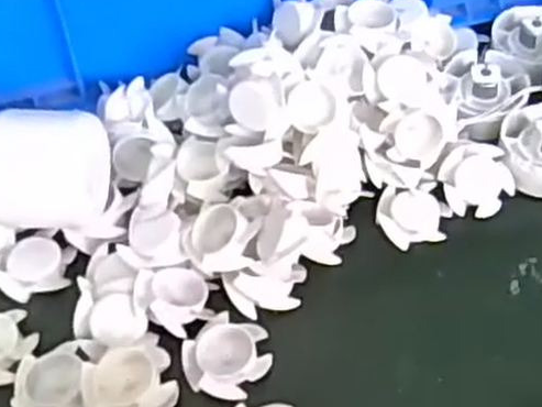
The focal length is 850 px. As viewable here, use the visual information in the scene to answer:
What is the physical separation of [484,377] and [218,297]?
139 millimetres

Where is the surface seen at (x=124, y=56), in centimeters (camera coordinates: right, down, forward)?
(-8.3, -8.5, 50.2)

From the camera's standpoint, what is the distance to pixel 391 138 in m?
0.466

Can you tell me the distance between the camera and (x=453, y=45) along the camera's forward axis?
20.70 inches

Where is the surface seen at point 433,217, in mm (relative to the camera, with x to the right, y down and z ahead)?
(90, 8, 465)

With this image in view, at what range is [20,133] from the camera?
424 mm

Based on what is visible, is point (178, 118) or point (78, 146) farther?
point (178, 118)

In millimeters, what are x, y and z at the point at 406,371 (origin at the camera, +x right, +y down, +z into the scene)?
(67, 83, 421)

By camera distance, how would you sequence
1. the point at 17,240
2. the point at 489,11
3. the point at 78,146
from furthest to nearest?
the point at 489,11 > the point at 17,240 > the point at 78,146

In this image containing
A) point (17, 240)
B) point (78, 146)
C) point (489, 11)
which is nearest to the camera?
point (78, 146)

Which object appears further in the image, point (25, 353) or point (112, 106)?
point (112, 106)

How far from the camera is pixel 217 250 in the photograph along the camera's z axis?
0.436 m

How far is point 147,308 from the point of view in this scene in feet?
1.408

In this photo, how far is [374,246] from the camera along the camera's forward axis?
1.516 ft

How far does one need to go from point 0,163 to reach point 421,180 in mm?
217

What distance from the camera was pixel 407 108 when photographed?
459mm

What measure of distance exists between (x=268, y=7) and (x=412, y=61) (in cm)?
9.4

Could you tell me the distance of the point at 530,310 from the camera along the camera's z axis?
1.423 feet

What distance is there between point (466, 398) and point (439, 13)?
246mm

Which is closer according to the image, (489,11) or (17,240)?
(17,240)

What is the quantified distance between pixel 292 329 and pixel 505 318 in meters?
0.109

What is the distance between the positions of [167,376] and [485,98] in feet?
0.800

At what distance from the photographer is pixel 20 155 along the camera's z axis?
0.426 m
